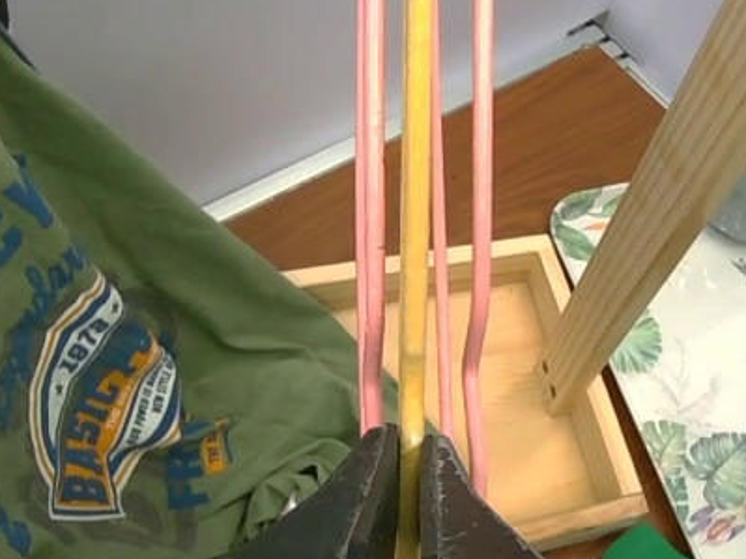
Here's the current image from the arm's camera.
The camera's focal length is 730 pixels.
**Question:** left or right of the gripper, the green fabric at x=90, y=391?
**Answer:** left

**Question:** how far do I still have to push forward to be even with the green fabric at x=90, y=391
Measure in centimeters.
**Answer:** 15.8

